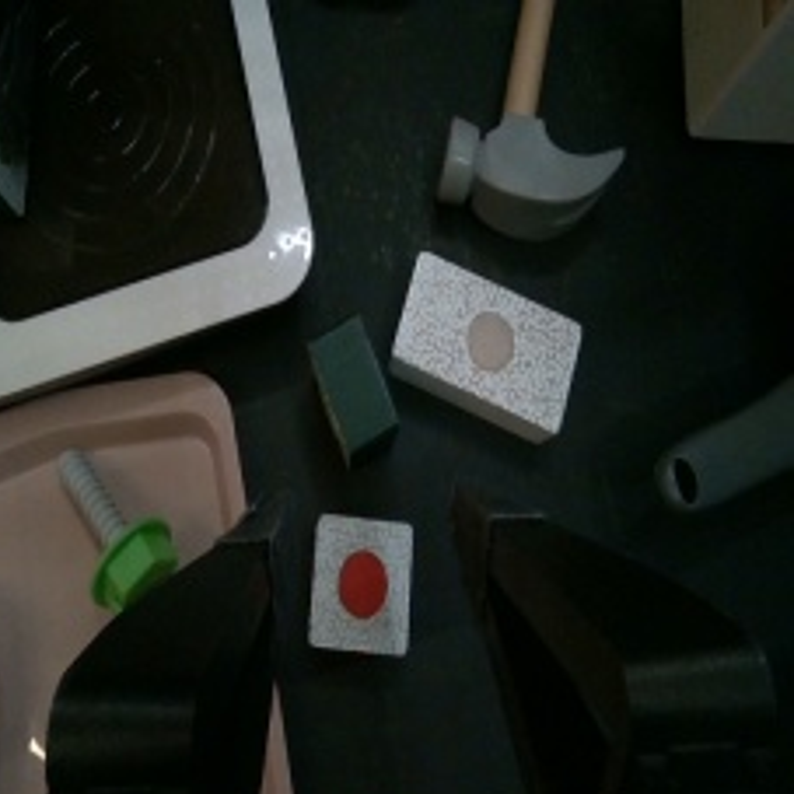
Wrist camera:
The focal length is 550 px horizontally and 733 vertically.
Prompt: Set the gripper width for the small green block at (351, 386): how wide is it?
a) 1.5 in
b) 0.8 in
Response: b

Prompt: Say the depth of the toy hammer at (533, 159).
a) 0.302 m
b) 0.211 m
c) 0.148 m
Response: b

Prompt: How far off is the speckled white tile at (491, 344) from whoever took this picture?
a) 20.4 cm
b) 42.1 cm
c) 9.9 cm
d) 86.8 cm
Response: a

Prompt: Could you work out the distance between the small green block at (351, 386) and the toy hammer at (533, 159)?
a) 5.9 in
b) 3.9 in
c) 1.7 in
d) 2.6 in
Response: b

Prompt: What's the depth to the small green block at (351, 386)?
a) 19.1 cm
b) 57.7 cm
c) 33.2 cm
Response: a

